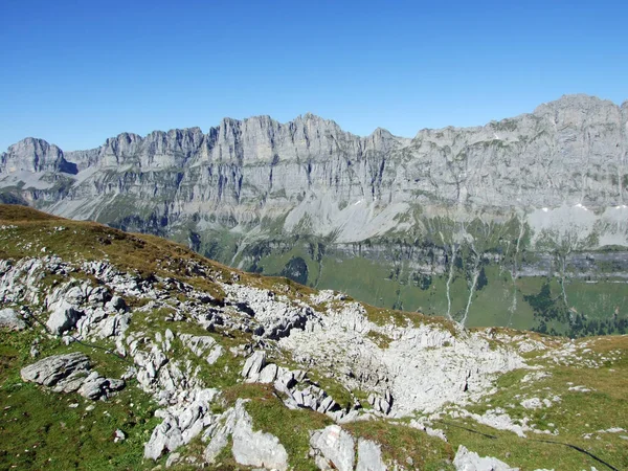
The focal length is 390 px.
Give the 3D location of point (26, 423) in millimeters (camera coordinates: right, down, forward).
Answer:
(-22079, 14438, 29797)

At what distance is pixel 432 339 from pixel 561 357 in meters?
19.8

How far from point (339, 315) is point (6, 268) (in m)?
53.3

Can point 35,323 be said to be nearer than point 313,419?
No

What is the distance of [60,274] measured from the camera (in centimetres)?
4984

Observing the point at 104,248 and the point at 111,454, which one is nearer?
the point at 111,454

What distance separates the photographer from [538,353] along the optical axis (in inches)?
2677

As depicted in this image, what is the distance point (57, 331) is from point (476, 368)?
54.0m

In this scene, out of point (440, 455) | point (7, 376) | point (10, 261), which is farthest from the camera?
point (10, 261)

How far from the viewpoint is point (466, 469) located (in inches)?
886

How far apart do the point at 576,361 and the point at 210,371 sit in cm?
5566

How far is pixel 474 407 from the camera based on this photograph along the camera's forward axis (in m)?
44.2

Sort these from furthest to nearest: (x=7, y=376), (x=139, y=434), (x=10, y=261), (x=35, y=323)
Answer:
(x=10, y=261), (x=35, y=323), (x=7, y=376), (x=139, y=434)

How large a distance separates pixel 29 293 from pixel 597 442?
5993 centimetres

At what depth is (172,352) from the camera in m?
39.3

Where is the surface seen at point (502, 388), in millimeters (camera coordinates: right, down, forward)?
(24165, 19613, 49594)

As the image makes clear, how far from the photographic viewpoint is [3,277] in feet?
166

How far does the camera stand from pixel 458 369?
54.8 meters

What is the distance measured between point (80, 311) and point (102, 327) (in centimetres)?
399

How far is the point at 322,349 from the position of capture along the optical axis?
57.1 metres

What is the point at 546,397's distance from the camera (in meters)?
42.6

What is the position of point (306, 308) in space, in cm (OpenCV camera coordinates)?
(-145, 1345, 7169)

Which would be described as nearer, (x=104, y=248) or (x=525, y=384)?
(x=525, y=384)
